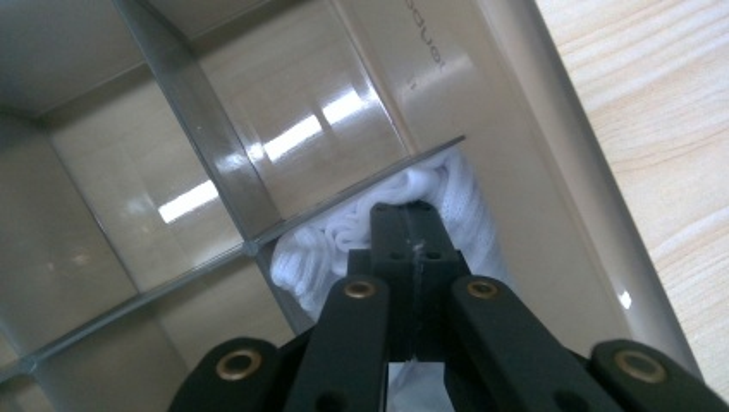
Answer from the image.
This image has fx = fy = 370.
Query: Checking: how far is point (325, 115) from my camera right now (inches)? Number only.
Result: 5.4
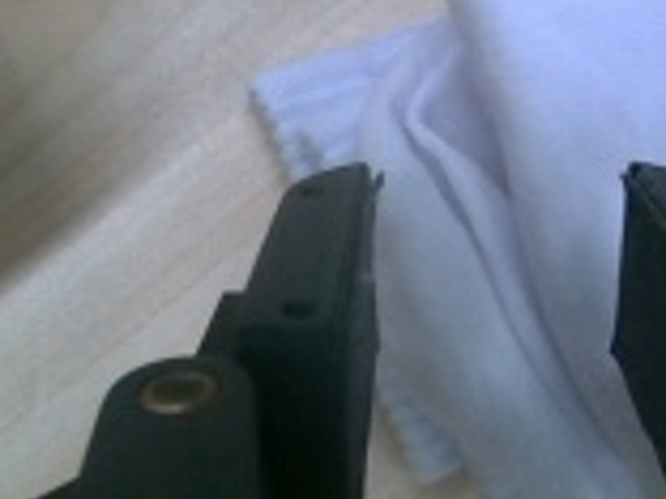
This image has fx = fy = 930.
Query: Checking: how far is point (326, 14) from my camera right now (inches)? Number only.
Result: 6.3
